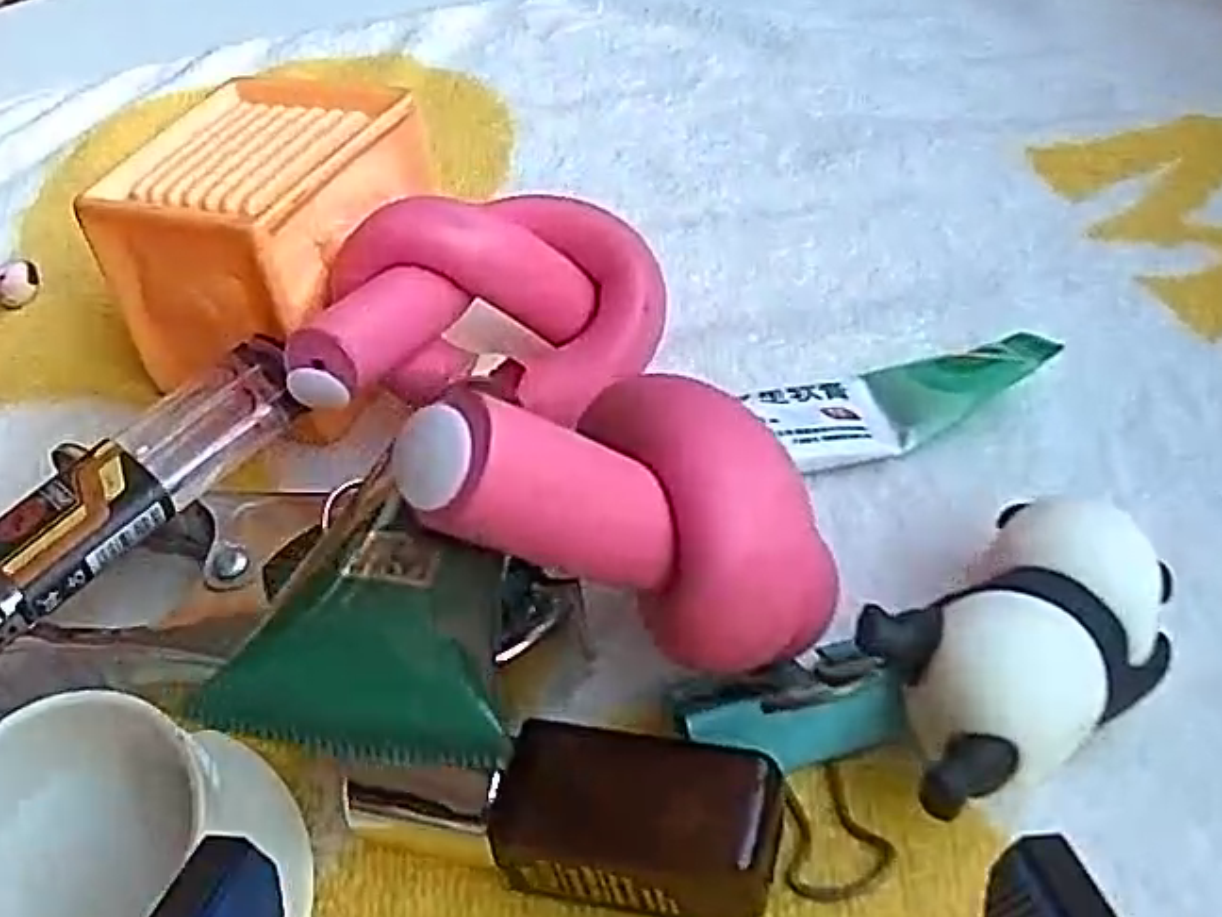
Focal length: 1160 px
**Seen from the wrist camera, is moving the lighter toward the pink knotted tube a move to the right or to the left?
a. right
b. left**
a

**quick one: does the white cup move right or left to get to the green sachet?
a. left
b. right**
b

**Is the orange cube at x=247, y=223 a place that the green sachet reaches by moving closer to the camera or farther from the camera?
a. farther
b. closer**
a

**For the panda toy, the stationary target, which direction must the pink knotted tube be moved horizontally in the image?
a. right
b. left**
a

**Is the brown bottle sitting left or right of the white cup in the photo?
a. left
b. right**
b

